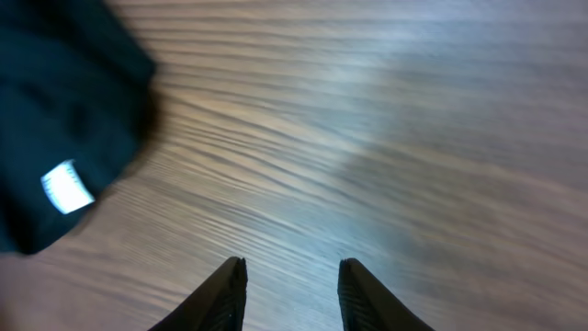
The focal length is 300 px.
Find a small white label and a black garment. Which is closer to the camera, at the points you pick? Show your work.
Small white label: at (70, 197), depth ~ 23.1 cm
Black garment: at (76, 68), depth ~ 18.6 cm
Depths: 18.6 < 23.1
Closer to the camera: black garment
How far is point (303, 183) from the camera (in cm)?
19.4
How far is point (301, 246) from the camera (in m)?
0.205
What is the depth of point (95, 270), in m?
0.285
